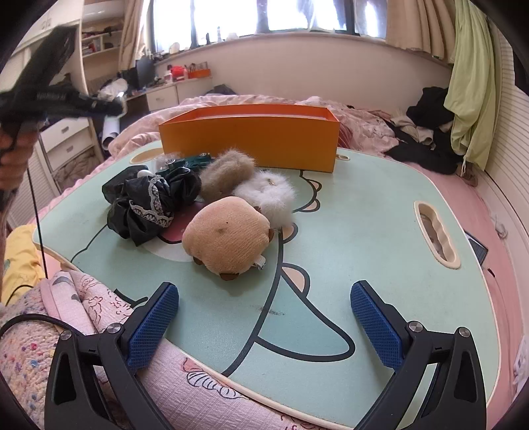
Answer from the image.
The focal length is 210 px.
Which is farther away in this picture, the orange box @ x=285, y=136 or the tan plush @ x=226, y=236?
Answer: the orange box
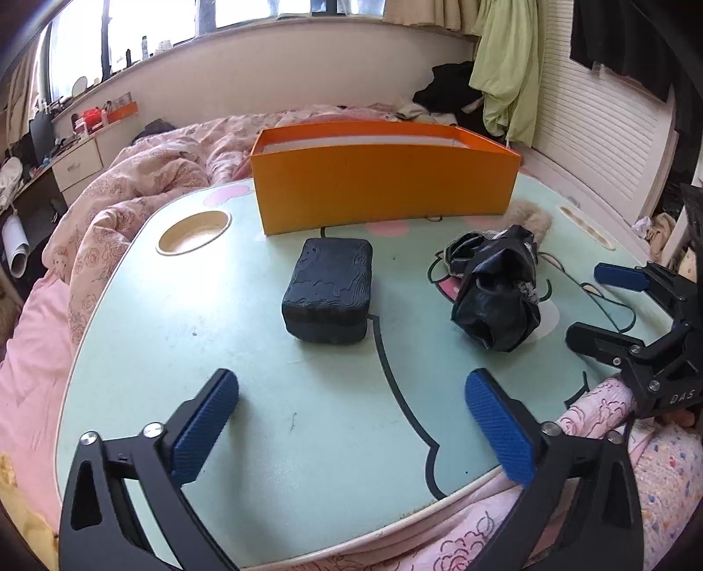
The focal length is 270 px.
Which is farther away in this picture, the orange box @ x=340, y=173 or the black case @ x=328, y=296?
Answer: the orange box
